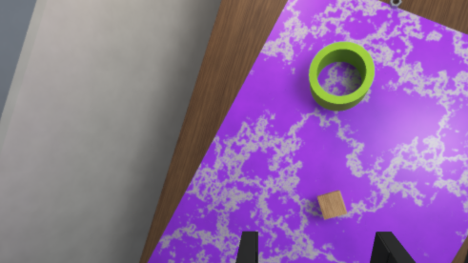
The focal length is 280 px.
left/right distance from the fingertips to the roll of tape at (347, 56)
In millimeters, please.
right by 112 millimeters

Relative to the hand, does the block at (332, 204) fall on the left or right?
right

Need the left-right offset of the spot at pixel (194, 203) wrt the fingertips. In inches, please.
left by 6.2 inches

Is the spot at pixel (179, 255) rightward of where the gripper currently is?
no

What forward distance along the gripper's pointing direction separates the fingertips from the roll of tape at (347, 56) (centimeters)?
37.5 centimeters

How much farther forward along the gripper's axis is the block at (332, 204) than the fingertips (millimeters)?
256 millimeters

